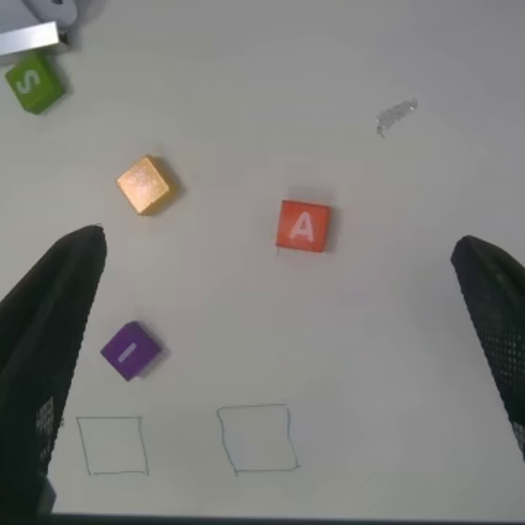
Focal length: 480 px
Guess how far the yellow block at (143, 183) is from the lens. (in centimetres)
31.8 centimeters.
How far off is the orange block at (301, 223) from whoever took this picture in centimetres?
30.0 centimeters.
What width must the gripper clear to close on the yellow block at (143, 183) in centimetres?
3.1 centimeters.
